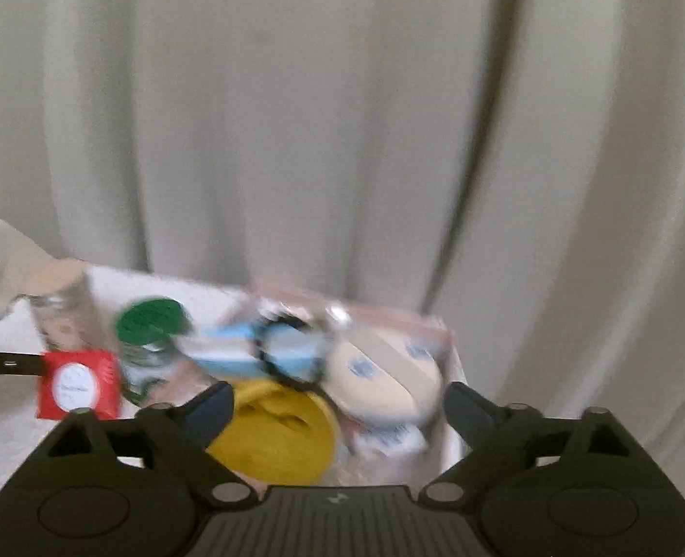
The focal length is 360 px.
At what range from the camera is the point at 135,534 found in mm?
38

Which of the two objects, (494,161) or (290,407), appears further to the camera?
(494,161)

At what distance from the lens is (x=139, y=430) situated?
2.82 inches

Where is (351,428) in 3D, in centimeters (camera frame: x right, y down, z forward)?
(0.7, 10.8, 24.5)

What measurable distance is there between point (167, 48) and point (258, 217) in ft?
0.830

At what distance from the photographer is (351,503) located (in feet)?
0.170

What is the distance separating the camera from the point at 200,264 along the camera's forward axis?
0.483 m

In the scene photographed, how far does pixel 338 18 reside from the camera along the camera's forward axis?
0.998ft

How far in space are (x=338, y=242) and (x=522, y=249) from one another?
22.1 cm

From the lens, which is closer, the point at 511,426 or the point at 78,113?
the point at 511,426

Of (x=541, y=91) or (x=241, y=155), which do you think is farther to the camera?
(x=241, y=155)

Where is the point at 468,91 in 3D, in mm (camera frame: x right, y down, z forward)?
(131, -197, 323)

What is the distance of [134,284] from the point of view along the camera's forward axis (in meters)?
0.454

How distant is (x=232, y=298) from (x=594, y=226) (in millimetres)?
454

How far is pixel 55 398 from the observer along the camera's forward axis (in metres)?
0.242

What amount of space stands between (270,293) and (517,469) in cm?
32.4

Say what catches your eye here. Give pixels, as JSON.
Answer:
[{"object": "black band", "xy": [284, 350]}]

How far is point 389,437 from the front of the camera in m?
0.243
